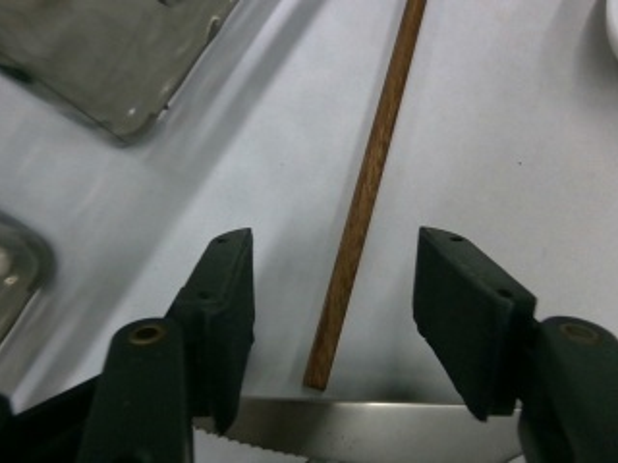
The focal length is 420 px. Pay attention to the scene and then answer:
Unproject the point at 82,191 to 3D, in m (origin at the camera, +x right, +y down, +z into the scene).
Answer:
(-0.070, -0.012, 0.126)

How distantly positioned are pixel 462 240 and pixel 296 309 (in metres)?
0.057

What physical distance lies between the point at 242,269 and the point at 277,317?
4.7 centimetres

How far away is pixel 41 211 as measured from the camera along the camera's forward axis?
12.5cm

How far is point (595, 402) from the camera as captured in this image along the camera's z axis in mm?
52

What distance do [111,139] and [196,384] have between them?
89 millimetres

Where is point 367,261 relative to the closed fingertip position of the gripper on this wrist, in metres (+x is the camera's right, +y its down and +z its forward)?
(0.010, 0.003, 0.019)

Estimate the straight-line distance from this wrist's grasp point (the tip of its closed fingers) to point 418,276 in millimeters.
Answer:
22

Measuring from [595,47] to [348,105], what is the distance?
86mm

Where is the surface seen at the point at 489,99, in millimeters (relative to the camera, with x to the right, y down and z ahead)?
(59, -43, 137)

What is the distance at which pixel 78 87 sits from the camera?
0.085 metres

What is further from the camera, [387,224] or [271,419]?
[387,224]

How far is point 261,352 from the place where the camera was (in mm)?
128

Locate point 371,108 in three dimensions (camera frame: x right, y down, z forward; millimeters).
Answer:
(20, -39, 134)

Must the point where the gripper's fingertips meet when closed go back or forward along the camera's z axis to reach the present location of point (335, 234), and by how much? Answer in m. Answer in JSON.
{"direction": "forward", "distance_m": 0.018}

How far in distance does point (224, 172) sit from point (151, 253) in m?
0.034

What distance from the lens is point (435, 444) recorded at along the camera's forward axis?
0.110m

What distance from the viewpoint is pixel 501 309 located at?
0.068 meters

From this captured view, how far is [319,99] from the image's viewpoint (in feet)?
0.436

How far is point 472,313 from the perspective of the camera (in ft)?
0.251

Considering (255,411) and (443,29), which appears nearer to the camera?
(255,411)

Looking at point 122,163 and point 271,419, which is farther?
point 122,163

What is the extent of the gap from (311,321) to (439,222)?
5.1 centimetres

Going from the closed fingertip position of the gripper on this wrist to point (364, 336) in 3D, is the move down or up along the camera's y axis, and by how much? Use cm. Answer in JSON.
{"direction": "down", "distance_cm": 2.6}

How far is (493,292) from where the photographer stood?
71 mm
